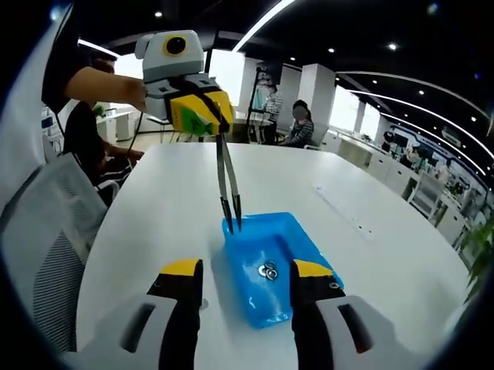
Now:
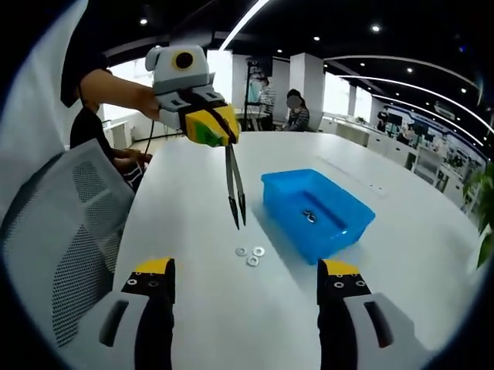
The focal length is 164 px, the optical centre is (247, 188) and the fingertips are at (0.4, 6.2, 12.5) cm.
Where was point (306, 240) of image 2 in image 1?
[259, 303]
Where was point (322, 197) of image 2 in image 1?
[293, 245]
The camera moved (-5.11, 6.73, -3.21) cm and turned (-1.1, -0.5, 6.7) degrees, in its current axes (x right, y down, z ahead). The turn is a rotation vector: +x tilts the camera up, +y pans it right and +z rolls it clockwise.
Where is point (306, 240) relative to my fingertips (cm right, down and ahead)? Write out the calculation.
In image 1: (259, 303)
Lens distortion: too large to triangulate
Depth ≈ 18.2 cm
Right of the camera ≈ 7.2 cm
Down from the camera ≈ 6.3 cm
From the fingertips = (right, down, depth) - fingertips = (7.2, 6.3, 18.2) - (0.4, 6.2, 12.5) = (6.8, 0.1, 5.7) cm
If I closed now, would that point be between the fingertips? no
